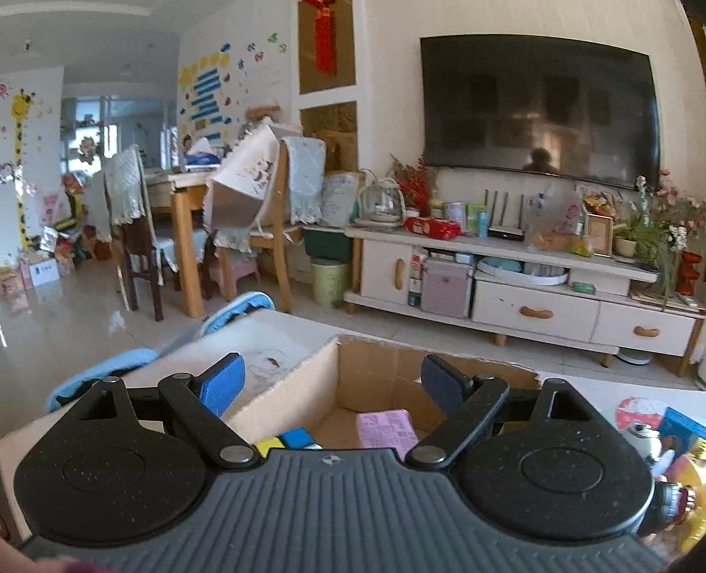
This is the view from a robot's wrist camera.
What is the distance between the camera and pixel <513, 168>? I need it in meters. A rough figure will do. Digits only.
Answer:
1.3
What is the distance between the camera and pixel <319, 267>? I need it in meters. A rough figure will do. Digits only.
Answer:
1.7
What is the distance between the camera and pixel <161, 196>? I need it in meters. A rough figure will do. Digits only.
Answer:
1.5
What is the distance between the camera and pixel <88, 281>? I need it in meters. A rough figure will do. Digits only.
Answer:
2.2
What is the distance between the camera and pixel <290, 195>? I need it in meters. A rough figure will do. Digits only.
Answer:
1.5
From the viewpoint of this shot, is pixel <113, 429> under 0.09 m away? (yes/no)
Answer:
Yes
